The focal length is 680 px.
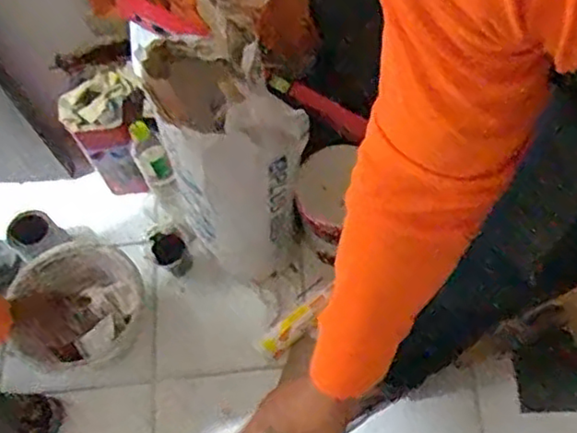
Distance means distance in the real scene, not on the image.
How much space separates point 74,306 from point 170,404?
0.820 feet

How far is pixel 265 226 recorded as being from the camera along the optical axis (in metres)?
1.169

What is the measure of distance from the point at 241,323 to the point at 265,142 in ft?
1.546

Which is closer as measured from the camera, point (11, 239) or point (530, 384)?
point (530, 384)

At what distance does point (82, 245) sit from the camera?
1253 mm

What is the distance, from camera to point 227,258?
4.023 feet

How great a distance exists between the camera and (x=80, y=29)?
1278mm

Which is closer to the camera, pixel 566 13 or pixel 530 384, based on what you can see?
pixel 566 13

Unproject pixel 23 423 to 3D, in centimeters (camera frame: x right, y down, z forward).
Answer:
(-46.2, 36.4, 120.3)

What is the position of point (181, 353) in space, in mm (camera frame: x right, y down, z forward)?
(-198, 256, 1262)

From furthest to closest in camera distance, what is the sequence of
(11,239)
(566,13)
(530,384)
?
(11,239), (530,384), (566,13)

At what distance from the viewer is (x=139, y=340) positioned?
48.71 inches

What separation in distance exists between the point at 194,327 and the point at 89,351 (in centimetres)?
20.1

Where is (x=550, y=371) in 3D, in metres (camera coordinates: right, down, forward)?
(0.460, 0.273, 1.148)

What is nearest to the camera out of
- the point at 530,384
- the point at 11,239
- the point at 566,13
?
the point at 566,13

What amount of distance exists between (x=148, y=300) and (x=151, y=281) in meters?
0.039

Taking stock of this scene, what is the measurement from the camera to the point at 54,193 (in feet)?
4.773

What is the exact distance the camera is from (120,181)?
1379mm

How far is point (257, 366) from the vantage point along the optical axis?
1293 millimetres

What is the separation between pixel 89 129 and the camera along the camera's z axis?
1.244 metres

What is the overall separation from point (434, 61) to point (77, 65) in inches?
45.39

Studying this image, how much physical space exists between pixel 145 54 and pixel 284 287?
20.41 inches
